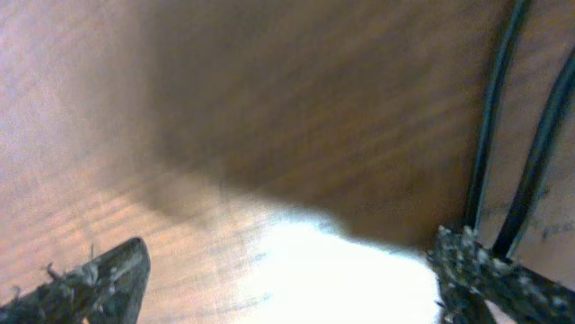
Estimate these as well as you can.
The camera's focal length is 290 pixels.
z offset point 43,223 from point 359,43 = 40 mm
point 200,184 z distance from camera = 111 mm
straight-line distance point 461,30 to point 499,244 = 68 mm
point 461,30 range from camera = 85 mm
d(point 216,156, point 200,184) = 13 mm
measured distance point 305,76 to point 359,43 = 20 mm
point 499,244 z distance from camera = 94 mm
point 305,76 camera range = 96 mm
